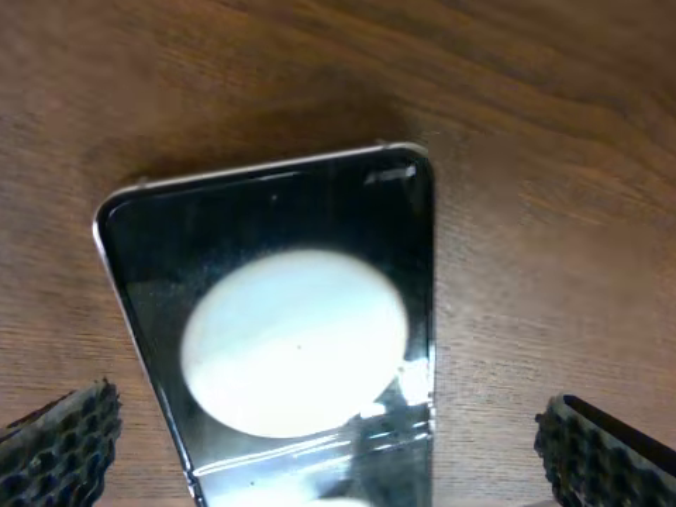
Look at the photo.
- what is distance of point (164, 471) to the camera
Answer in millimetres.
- Around 132 millimetres.
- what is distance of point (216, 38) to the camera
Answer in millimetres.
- Around 87 millimetres.
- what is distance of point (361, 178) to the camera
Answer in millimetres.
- Around 96 millimetres.
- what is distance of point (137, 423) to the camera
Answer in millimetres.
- Around 122 millimetres.
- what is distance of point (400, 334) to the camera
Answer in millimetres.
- Around 117 millimetres.
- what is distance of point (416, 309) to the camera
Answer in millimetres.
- Around 115 millimetres.
